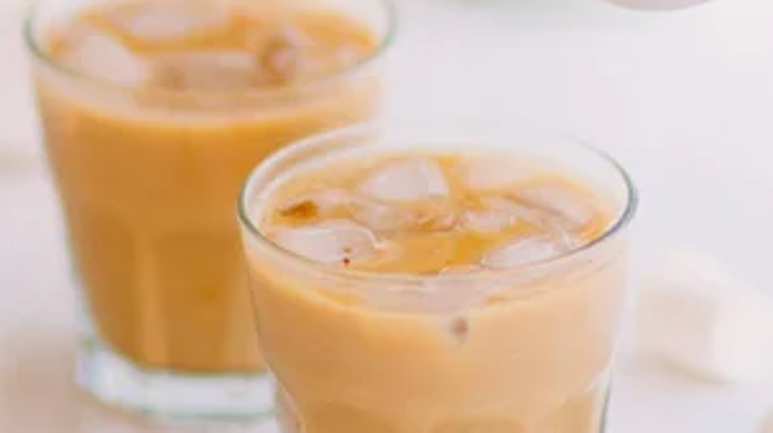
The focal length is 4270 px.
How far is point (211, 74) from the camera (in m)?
0.921
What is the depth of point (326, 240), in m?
0.840
